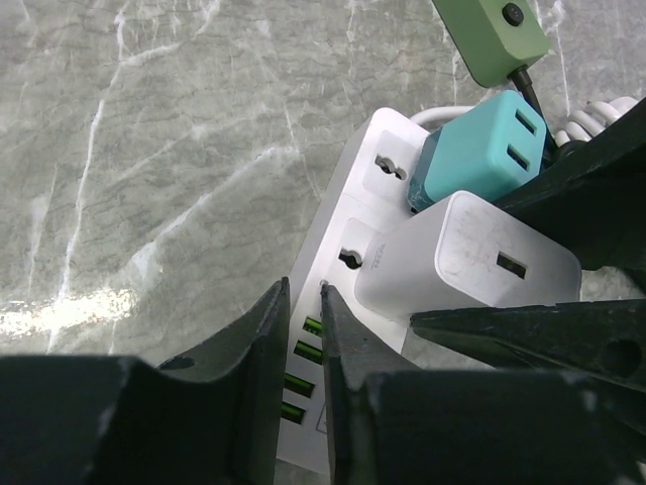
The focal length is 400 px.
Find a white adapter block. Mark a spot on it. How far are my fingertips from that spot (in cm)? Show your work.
Where the fingertips would meet: at (305, 292), depth ≈ 14.9 cm
White adapter block: at (462, 255), depth ≈ 11.4 cm
Ahead = object depth − fingertip depth = 11.4 − 14.9 = -3.5 cm
Right of the fingertips ≈ 4.7 cm
Down from the fingertips ≈ -1.5 cm
Total distance = √(ahead² + right² + down²) = √((-3.5)² + 4.7² + (-1.5)²) = 6.0 cm
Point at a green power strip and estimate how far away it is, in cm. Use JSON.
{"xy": [499, 35], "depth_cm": 24.4}
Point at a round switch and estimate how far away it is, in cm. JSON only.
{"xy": [517, 15], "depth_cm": 25.0}
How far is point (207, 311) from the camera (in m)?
0.166
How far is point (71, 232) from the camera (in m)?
0.154
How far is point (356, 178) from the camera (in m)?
0.173
